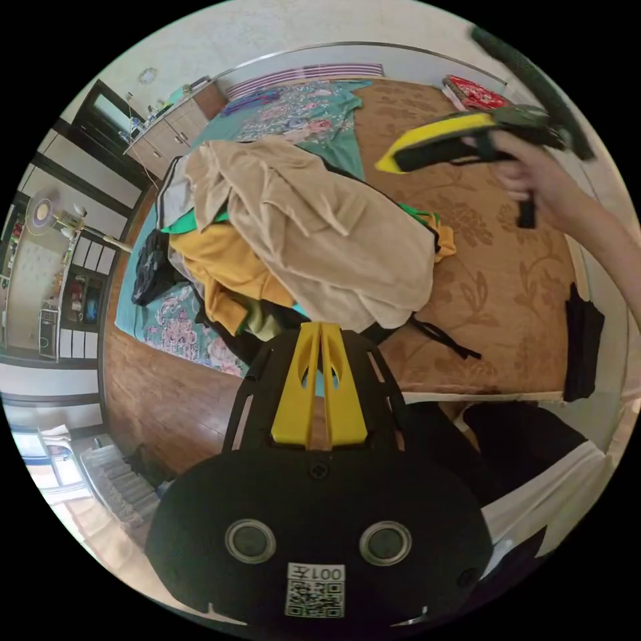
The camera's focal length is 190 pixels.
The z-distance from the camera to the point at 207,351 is 0.488 m.
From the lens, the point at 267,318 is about 0.392 m away.
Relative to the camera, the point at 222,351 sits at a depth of 0.476 m.
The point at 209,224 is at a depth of 0.262 m.
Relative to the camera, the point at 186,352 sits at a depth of 0.506 m.
